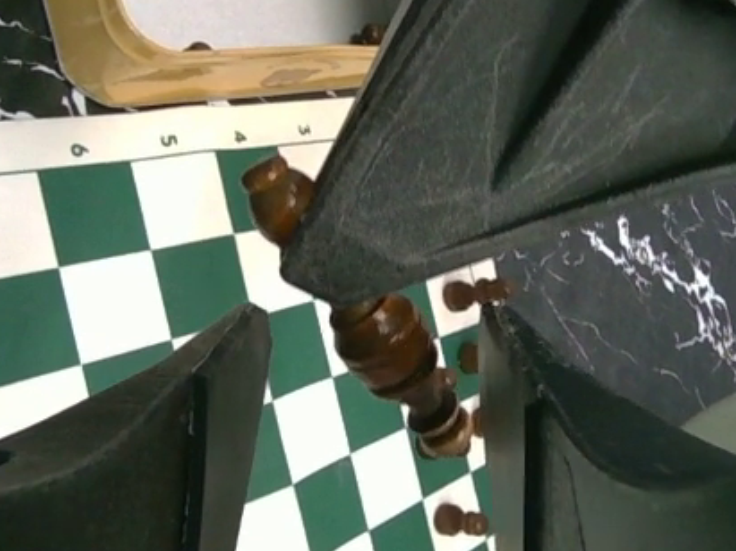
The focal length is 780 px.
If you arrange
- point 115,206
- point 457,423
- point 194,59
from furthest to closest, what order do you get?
point 115,206 > point 194,59 > point 457,423

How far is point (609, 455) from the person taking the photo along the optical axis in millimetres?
74

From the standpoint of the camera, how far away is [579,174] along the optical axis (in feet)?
0.403

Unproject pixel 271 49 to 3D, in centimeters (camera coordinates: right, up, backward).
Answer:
(-3.7, 8.8, -29.9)

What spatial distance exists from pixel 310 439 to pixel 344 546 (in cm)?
5.2

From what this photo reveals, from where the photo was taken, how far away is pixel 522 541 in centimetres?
8.2

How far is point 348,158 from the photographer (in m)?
0.117

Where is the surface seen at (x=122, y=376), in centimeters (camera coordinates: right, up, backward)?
(-9.3, -3.8, -30.4)

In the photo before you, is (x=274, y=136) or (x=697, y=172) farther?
(x=274, y=136)

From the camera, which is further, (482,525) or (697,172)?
(482,525)

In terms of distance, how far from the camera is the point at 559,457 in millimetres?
75

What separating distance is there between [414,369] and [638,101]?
0.196ft

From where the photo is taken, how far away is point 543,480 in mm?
74

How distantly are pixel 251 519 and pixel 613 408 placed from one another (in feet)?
0.868

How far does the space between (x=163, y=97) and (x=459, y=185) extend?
0.228 metres

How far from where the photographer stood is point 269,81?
345 mm

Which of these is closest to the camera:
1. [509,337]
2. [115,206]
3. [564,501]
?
[564,501]

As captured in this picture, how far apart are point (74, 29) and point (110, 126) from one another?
0.041 meters

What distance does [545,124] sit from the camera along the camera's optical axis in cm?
11.7

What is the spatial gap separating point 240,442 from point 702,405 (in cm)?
55.6

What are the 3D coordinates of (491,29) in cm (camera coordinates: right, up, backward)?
(1.9, 3.7, -11.5)

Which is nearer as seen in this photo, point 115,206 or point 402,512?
point 115,206

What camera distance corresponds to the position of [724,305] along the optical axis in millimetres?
639
